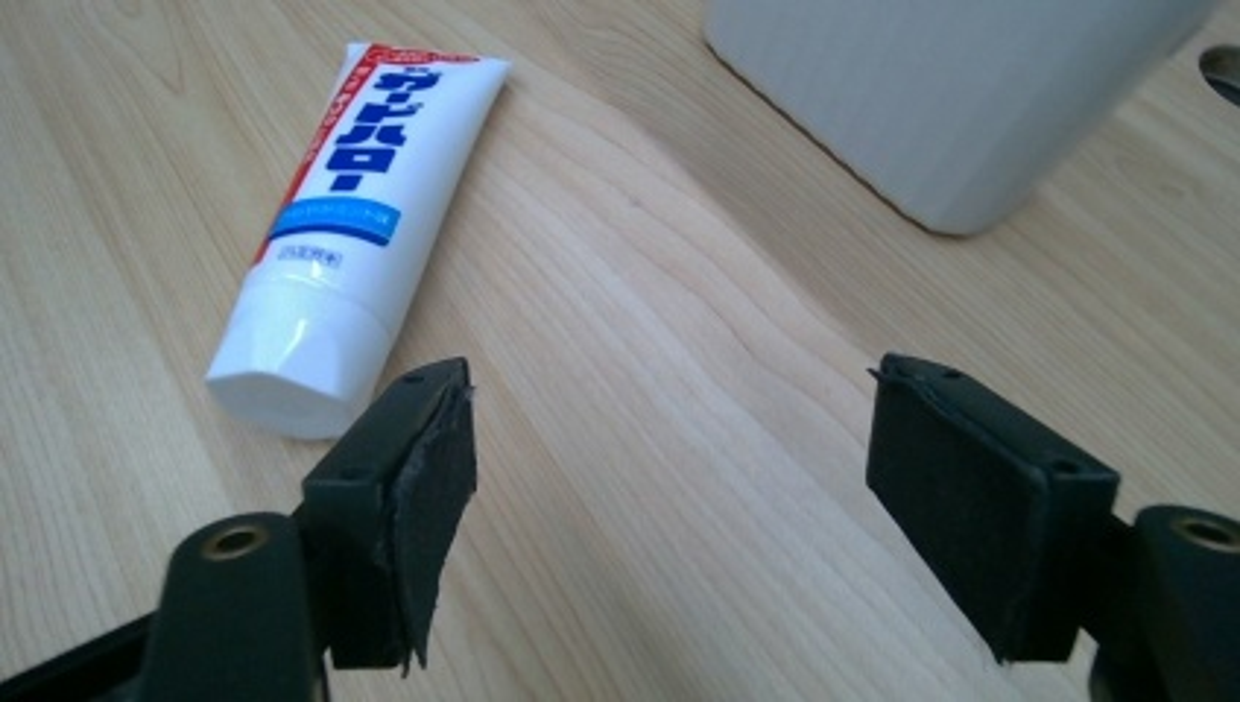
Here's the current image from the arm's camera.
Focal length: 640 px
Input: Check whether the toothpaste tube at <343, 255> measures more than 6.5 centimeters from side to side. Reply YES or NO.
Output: NO
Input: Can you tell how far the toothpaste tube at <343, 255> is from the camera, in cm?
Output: about 16.4 centimeters
